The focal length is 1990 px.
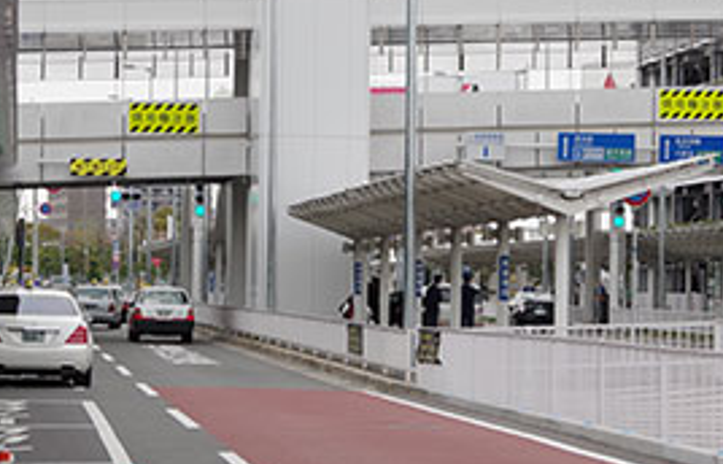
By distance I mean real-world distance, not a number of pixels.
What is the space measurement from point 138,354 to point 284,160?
13506mm

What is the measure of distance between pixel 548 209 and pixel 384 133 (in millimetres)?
32561

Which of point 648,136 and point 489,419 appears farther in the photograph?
point 648,136

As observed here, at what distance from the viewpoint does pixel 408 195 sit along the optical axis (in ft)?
111

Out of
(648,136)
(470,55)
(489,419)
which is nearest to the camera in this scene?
(489,419)

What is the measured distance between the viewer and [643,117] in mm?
57916

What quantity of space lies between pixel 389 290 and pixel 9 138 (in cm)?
1231

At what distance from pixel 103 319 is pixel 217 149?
11135mm

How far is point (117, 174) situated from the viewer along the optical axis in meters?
58.4

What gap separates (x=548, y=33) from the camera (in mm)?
60302

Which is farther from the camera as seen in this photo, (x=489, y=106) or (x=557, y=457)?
(x=489, y=106)

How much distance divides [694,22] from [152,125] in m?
16.5

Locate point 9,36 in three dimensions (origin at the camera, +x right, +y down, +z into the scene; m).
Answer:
(-3.58, -1.99, 20.37)

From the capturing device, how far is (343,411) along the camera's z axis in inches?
1058

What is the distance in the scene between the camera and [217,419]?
82.3 ft

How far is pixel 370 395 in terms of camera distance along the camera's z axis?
3091 cm

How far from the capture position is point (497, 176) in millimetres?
29330

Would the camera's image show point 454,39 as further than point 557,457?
Yes

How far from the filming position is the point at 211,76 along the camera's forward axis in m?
73.2

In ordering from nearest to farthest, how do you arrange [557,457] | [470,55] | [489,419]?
[557,457]
[489,419]
[470,55]

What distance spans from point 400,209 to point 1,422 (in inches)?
555

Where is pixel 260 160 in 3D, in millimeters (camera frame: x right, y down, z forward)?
(-3003, -2130, 59348)

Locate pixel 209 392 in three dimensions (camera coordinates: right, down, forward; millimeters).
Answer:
(-2342, 2466, 30910)
